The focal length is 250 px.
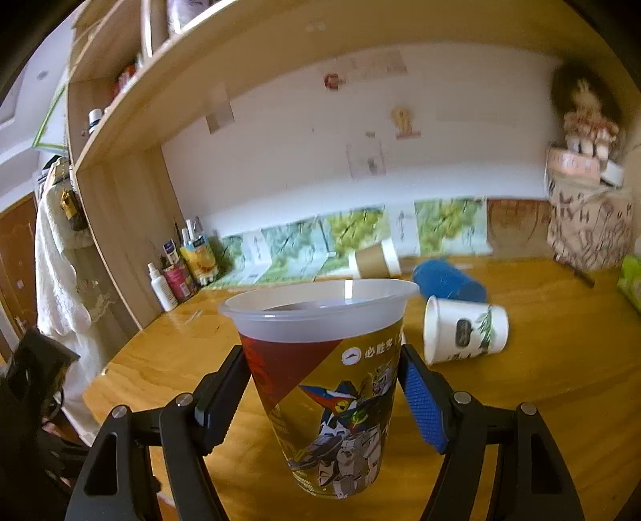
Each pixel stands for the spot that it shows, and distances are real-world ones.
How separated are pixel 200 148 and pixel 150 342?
19.14 inches

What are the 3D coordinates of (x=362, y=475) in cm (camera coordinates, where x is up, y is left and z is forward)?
(-9.9, -2.0, 9.8)

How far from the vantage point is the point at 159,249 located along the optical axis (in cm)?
55.9

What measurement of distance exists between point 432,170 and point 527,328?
32.8 centimetres

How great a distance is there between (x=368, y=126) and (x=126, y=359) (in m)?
0.699

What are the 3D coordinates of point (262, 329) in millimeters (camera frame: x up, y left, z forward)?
(-16, 21, 82)

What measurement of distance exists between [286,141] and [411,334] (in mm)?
440

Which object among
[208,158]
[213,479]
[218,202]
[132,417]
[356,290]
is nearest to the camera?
[132,417]

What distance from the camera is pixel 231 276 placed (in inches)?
24.87

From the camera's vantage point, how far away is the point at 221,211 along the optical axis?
1.944 ft

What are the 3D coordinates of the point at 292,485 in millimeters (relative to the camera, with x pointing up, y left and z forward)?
(-179, 29, 163)

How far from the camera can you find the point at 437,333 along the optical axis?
0.697 feet

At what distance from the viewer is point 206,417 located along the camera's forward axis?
0.066 metres

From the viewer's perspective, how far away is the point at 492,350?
0.682 feet

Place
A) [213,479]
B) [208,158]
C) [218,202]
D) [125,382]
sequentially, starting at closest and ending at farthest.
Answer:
[213,479]
[125,382]
[208,158]
[218,202]

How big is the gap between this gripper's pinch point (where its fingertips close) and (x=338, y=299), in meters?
0.030

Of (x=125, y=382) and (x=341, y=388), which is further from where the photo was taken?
(x=125, y=382)

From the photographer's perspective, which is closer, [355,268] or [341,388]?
[341,388]

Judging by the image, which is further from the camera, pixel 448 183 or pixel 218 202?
pixel 218 202

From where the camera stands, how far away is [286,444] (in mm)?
96

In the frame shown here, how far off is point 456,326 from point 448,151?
35.3 centimetres

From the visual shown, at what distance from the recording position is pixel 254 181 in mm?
526

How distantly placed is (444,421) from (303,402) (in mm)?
51

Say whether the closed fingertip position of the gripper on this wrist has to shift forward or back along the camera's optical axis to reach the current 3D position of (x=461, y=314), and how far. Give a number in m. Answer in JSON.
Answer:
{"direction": "forward", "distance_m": 0.085}

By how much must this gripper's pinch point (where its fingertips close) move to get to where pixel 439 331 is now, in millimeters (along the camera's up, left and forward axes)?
(-9, -106, 82)

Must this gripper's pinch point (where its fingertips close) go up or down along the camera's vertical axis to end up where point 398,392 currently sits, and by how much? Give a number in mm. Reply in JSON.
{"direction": "down", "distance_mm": 75}

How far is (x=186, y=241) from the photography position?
0.567 meters
